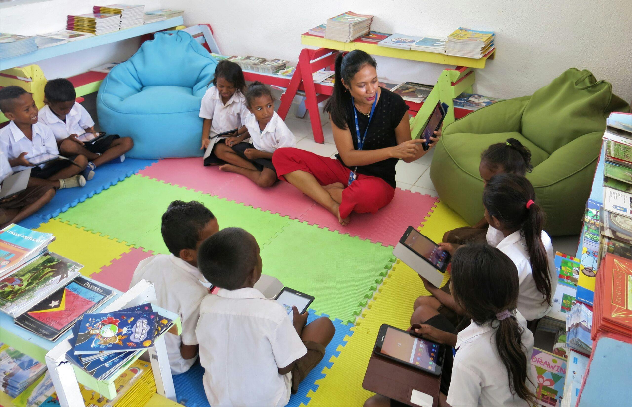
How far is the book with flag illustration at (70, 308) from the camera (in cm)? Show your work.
Opposite edges: (15, 323), (114, 293)
Real size ≈ 27.4 cm
Size in the image = √((114 − 15)² + (323 − 293)²) = 103 px
Focal length ≈ 450 px
Depth = focal length × real size ÷ size in the image = 450 × 27.4 ÷ 103 = 119.7 cm
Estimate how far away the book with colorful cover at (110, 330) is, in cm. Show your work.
Opposite edges: (78, 334), (155, 330)
Real size ≈ 18.9 cm
Size in the image = √((155 − 78)² + (334 − 330)²) = 77 px
Depth = focal length × real size ÷ size in the image = 450 × 18.9 ÷ 77 = 110.5 cm
